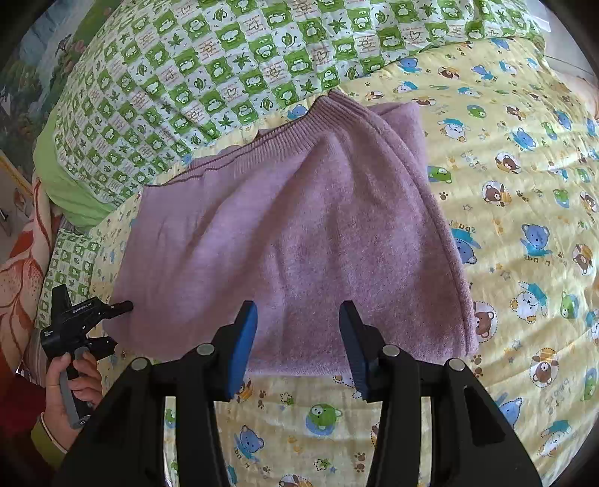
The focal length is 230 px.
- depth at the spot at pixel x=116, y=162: 388 mm
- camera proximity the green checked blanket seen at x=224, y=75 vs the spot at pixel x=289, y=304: the spot at pixel x=289, y=304
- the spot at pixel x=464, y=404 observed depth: 42 mm
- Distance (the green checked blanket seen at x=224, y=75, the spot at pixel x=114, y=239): 469 mm
